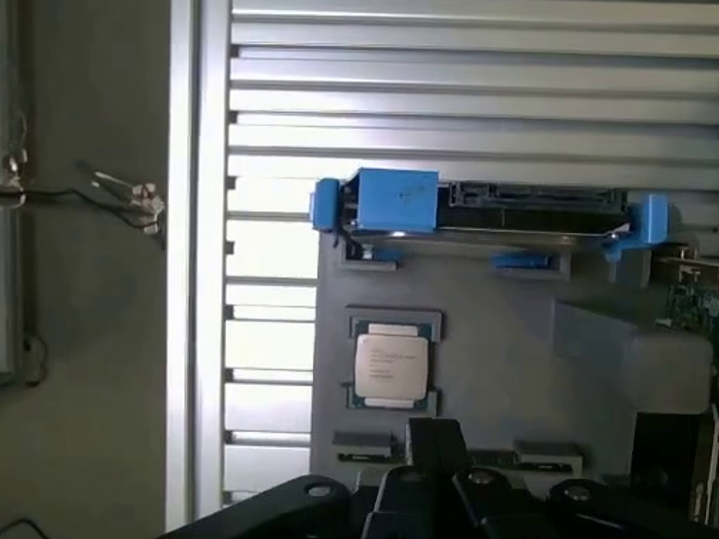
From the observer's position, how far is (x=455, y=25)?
338 mm

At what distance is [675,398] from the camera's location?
0.20m

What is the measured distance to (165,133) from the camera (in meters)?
1.16

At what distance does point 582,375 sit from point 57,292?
1.16m

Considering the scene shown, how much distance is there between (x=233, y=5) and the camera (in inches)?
13.62

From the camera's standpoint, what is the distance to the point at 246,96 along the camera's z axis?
13.71 inches

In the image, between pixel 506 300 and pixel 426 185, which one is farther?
pixel 506 300

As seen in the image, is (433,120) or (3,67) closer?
(433,120)

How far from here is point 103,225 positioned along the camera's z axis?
1.19 meters

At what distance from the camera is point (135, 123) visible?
1.16 metres

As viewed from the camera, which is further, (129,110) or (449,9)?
(129,110)

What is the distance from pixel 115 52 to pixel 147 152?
8.38 inches

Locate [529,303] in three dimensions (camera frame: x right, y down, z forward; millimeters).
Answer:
(102, 21, 333)

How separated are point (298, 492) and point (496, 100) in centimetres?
28.9

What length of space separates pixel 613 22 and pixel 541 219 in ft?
0.71

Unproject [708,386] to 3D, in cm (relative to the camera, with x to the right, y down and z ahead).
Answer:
(12.6, 4.2, 19.5)

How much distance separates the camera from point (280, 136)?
1.141 ft

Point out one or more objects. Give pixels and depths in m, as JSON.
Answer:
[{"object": "cpu", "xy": [395, 365], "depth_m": 0.326}]
